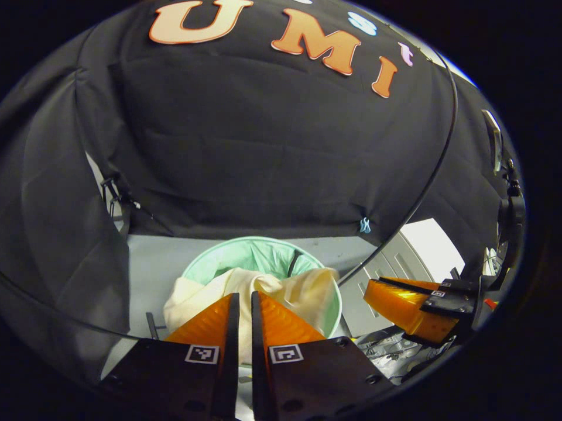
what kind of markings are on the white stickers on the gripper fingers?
black and white square tag patterns

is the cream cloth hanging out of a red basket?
no, the container it's draped over is light green.

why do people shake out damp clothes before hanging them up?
it loosens creases so they dry with fewer wrinkles.

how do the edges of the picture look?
dark and curved, like a fisheye lens

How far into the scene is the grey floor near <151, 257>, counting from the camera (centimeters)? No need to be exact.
72 centimeters

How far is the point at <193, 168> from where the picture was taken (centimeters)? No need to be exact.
64 centimeters

